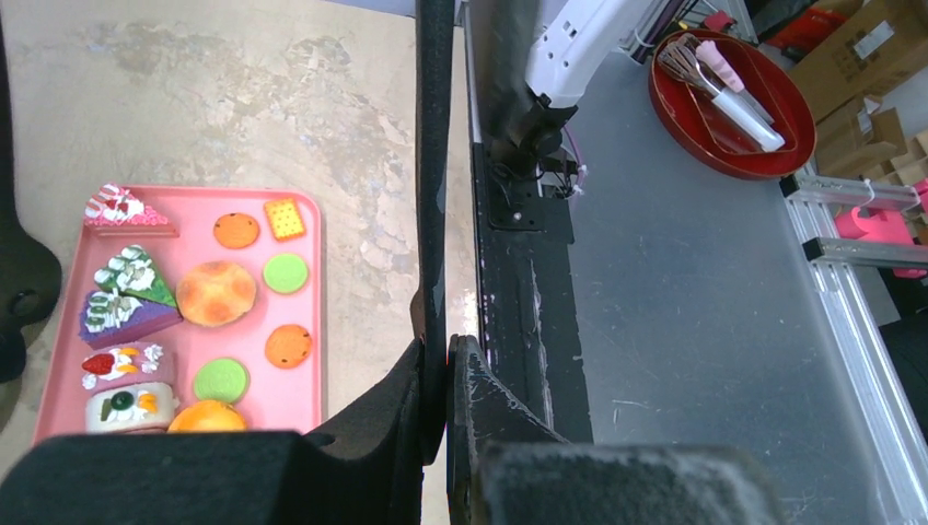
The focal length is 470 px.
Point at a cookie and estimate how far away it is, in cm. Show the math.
Location: (236, 229)
Edge pixels: (213, 230), (258, 230)
Span in pixels = 258 − 213 = 45 px
True span ≈ 4.4 cm
Distance from the camera = focal length × true span ÷ span in pixels = 470 × 4.4 ÷ 45 = 46.0 cm
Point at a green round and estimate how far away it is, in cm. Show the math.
Location: (220, 382)
Edge pixels: (194, 380), (248, 380)
Span in pixels = 248 − 194 = 54 px
True span ≈ 4.7 cm
Distance from the camera = focal length × true span ÷ span in pixels = 470 × 4.7 ÷ 54 = 40.9 cm
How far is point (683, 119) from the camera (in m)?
0.736
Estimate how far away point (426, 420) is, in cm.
9.0
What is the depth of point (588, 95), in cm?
71.8
